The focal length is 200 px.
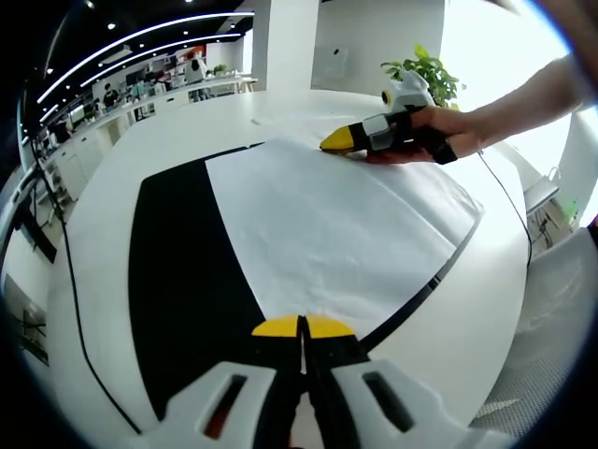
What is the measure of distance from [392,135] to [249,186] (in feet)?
0.632

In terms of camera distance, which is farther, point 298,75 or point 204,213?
point 298,75

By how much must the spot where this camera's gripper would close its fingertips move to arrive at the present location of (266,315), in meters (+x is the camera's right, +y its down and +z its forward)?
(-0.027, 0.003, 0.006)

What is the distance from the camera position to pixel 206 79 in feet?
9.911

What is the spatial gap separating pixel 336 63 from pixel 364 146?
3.345 m

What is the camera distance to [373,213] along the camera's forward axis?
0.635 ft

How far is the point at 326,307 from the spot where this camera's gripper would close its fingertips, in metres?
0.019

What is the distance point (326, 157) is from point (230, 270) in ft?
0.662

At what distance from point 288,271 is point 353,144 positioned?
187 millimetres

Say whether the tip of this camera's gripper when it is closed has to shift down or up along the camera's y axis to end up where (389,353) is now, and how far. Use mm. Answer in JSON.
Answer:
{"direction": "down", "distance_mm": 30}

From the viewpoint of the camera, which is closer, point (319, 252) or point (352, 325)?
point (352, 325)

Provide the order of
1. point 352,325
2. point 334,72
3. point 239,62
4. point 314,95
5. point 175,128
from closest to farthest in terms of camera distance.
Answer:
point 352,325, point 175,128, point 314,95, point 334,72, point 239,62

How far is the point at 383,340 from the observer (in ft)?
0.368

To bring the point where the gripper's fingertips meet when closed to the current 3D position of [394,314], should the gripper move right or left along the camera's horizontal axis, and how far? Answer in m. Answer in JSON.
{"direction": "right", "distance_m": 0.066}

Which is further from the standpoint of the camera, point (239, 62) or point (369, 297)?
point (239, 62)

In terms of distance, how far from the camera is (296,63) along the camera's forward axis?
2118 mm

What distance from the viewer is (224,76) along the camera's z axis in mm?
3107

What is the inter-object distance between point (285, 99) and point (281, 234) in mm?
686

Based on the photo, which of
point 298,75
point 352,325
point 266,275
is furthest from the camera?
point 298,75

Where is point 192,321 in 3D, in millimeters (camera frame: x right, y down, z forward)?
(-77, 68, 112)

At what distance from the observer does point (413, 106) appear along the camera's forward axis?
7.82 inches

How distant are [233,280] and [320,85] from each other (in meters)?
3.754

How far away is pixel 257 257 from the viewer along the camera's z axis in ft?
0.506

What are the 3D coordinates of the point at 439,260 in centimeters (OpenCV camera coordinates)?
(13.3, 3.5, 15.5)

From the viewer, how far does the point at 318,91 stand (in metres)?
0.921

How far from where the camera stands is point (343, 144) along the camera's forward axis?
0.798 ft

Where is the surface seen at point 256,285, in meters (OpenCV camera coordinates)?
(-0.033, 0.044, 0.137)
